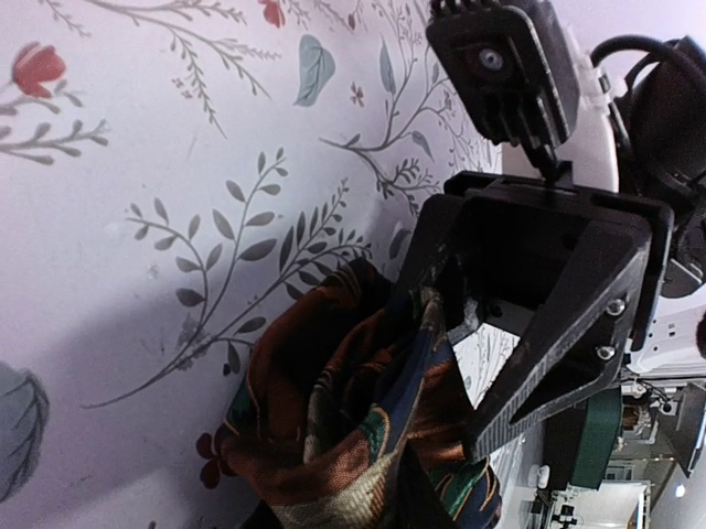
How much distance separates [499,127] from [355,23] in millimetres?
85

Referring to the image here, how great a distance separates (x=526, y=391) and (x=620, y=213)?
65 millimetres

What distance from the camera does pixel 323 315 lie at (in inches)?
4.22

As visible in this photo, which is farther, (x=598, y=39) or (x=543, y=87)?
(x=598, y=39)

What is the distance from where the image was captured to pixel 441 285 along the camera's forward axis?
0.143m

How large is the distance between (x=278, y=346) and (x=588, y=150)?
0.123 m

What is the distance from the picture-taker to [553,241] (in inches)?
4.75

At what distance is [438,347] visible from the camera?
0.099m

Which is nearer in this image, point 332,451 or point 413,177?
point 332,451

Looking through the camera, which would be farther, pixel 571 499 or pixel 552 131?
pixel 571 499

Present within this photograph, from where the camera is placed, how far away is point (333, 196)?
0.405 ft

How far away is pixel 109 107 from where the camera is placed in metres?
0.062

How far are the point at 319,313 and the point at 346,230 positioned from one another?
0.114 feet

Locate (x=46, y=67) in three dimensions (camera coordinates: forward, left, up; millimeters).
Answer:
(50, 59, 37)

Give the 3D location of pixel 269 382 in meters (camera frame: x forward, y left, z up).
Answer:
(0.087, 0.019, -0.030)

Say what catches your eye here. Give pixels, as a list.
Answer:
- brown tie [331, 441]

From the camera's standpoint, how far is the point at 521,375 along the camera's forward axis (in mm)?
88

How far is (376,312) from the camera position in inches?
4.91
